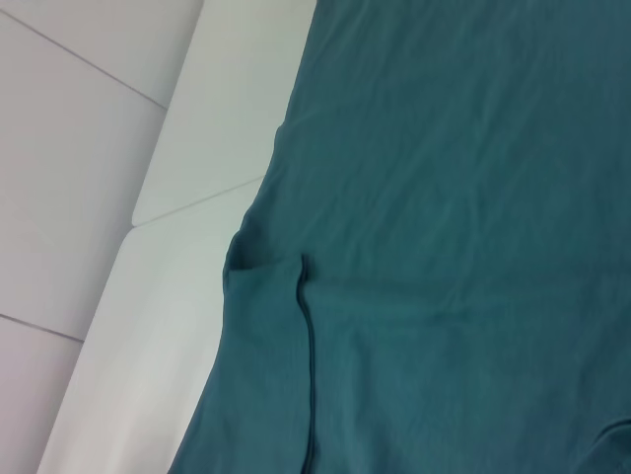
[request] Is the shirt at (464, 197) at less than 20 centimetres from the camera? (yes/no)
[reply] no
[request] need distance the shirt at (464, 197) to the spot at pixel (315, 157)
[reply] approximately 19.3 centimetres
[request] Is the spot at pixel (54, 56) at a shallower depth than the spot at pixel (426, 26)? (yes/no)
[reply] no
